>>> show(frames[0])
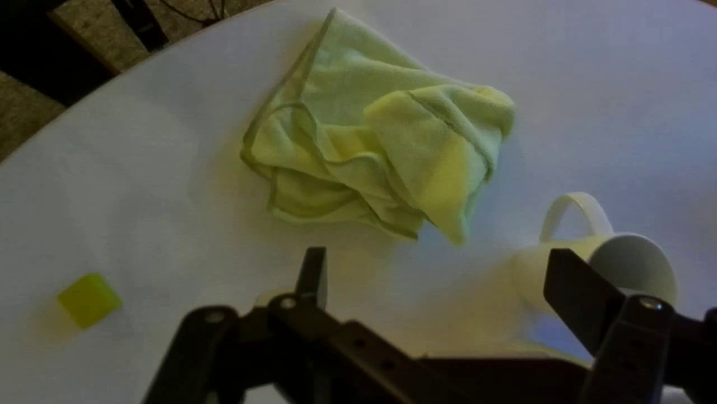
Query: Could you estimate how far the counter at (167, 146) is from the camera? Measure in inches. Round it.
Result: About 14 inches.
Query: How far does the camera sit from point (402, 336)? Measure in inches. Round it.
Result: About 15 inches.
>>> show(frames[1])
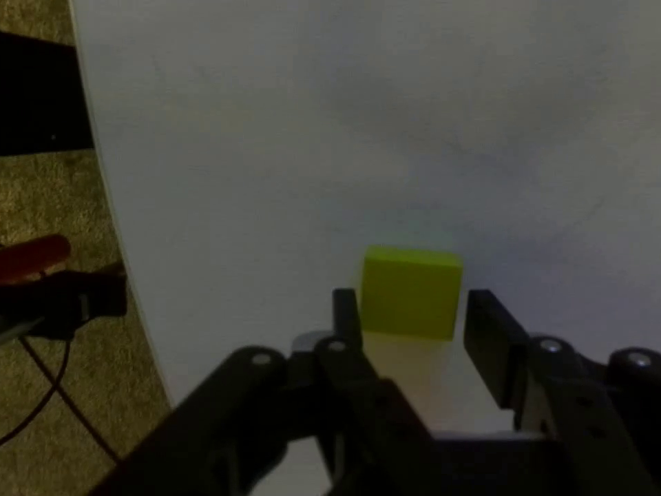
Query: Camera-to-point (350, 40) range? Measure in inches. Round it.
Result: About 7 inches.
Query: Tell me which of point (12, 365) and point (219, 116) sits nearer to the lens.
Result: Point (219, 116).
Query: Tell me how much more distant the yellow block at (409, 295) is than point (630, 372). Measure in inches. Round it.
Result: About 2 inches.
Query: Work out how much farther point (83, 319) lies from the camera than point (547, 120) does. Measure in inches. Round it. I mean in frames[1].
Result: About 3 inches.
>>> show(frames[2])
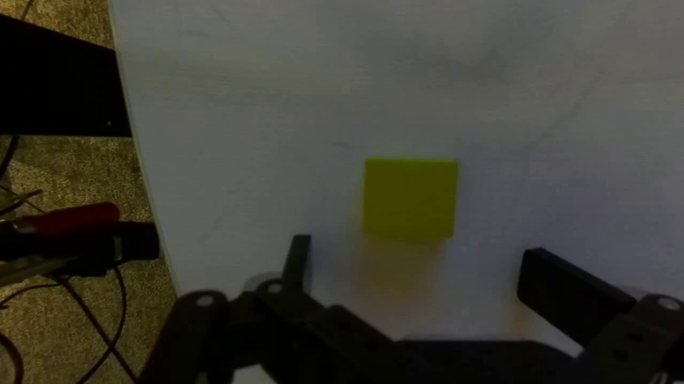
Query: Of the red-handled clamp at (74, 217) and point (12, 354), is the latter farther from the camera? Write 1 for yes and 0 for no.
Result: 1
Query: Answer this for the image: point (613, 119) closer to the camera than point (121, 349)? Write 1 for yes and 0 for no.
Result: 1
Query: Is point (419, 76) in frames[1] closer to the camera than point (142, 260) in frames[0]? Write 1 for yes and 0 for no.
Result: 1
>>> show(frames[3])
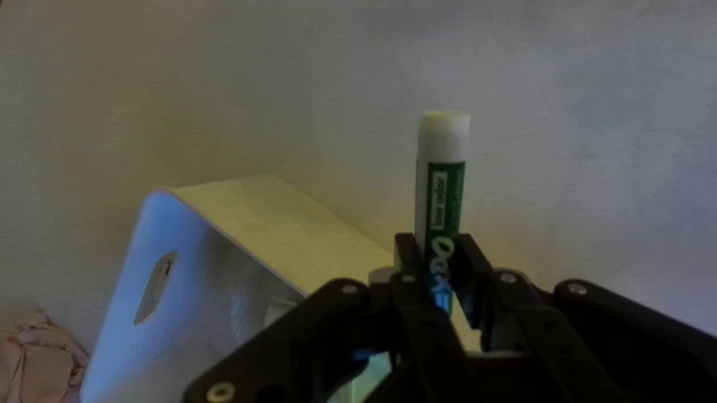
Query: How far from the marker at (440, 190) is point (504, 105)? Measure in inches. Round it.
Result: About 10 inches.
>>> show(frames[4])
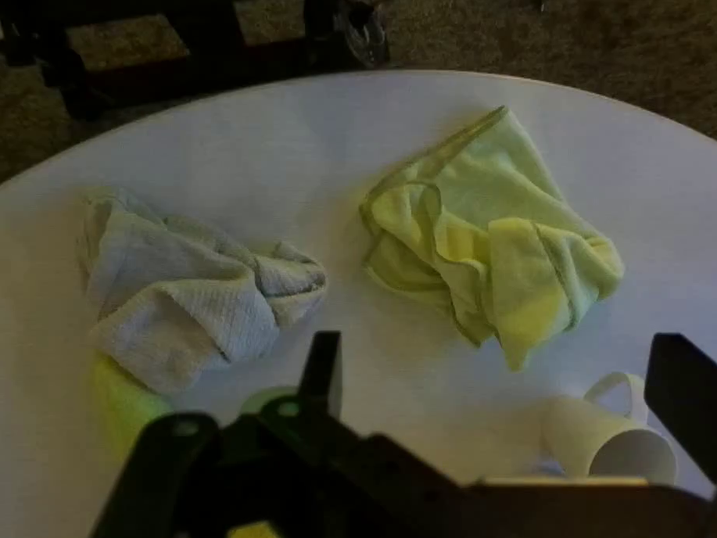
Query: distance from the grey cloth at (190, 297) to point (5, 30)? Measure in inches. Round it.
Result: About 8 inches.
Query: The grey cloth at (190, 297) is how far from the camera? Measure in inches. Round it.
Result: About 17 inches.
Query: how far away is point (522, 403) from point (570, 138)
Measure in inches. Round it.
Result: About 10 inches.
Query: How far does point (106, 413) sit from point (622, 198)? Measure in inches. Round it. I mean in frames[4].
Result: About 19 inches.
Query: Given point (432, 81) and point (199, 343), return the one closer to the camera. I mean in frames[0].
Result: Point (199, 343).
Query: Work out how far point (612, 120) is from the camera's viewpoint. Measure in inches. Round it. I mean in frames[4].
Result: About 20 inches.
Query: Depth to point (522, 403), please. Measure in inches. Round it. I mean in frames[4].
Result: About 21 inches.
